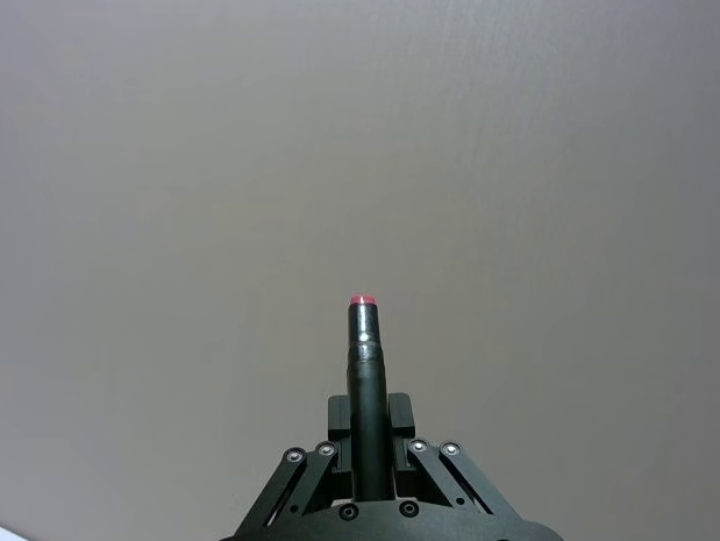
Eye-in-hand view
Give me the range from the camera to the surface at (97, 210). Roughly 362 mm.
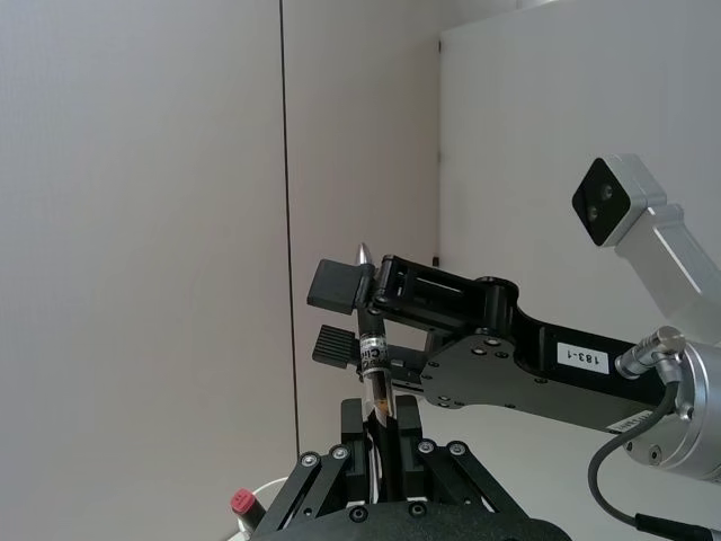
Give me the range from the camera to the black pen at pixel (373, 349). Roughly 171 mm.
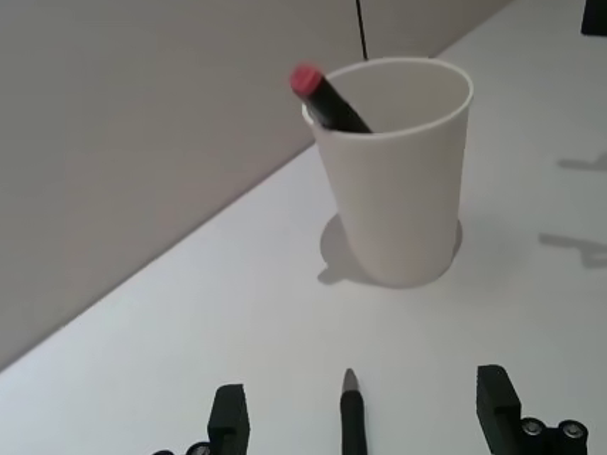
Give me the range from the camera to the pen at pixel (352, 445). Roughly 261 mm.
